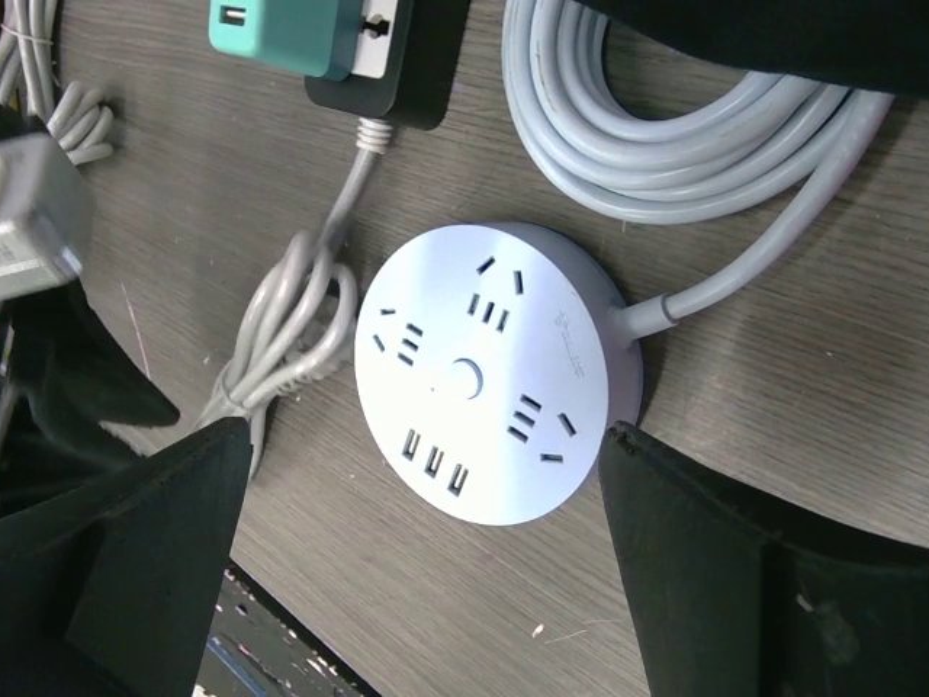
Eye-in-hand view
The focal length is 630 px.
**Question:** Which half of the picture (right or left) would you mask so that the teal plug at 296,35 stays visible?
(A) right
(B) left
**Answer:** A

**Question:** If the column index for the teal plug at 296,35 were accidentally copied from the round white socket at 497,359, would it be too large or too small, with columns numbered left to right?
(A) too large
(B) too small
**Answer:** A

